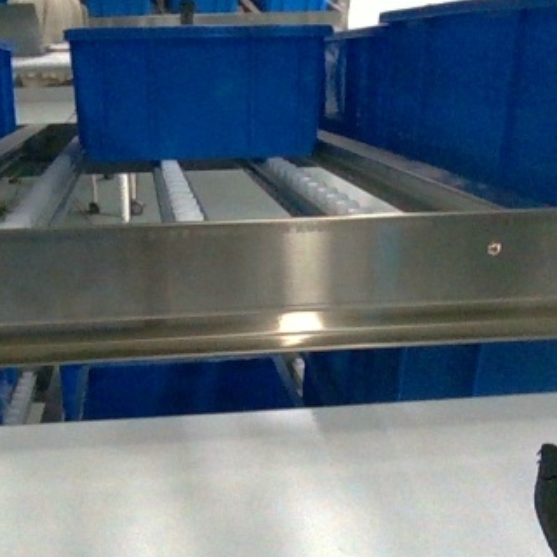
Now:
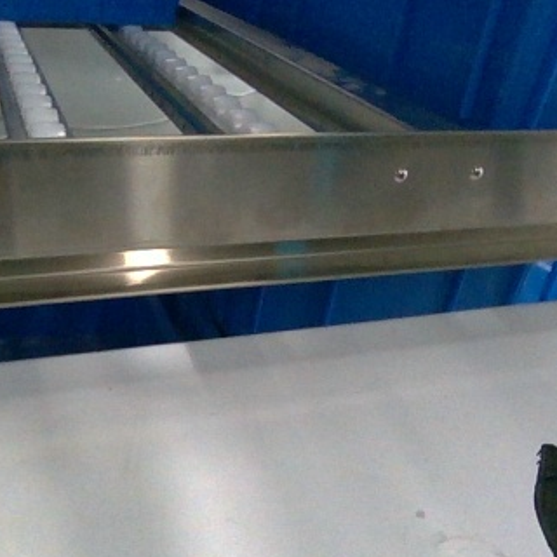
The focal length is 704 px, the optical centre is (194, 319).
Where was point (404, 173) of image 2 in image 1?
[497, 246]
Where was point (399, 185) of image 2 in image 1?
[493, 258]
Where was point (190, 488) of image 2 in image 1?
[308, 522]
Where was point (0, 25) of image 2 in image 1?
[165, 162]
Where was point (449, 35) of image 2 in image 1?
[543, 136]
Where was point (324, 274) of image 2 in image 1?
[431, 339]
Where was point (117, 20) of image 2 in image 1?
[263, 154]
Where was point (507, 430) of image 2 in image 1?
out of view
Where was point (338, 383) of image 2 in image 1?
[454, 447]
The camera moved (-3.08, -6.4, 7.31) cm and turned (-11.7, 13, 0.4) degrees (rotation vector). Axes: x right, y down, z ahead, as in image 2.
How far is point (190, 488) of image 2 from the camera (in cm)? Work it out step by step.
Match in image 1: (308, 522)
Lens distortion: small
With the camera's turn undone = (308, 522) rotated by (11.7, -13, -0.4) degrees = (146, 371)
Parallax in y = 371 - 488 = -117 px
Pixels from centre = 371 - 319 = 52 px
Depth = (focal length × move down - pixels from centre × move ahead) / parallax = (704 × (-6.4) - 52 × 7.31) / (-117) = (-4505.6 - 380.12) / (-117) = -4885.72 / (-117) = 41.8 cm
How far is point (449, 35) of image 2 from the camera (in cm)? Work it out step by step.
Match in image 1: (543, 136)
Lens distortion: small
With the camera's turn undone = (543, 136) rotated by (11.7, -13, -0.4) degrees = (377, -8)
Parallax in x = 377 - 449 = -72 px
Pixels from centre = 377 - 194 = 183 px
Depth = (focal length × move right - pixels from centre × move ahead) / parallax = (704 × (-3.08) - 183 × 7.31) / (-72) = (-2168.32 - 1337.73) / (-72) = -3506.05 / (-72) = 48.7 cm
